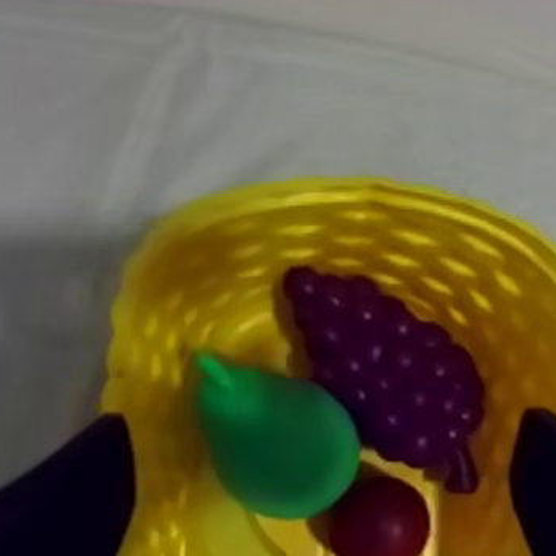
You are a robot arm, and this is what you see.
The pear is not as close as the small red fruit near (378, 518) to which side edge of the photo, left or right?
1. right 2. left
1
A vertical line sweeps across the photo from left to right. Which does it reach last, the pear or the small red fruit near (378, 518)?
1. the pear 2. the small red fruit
2
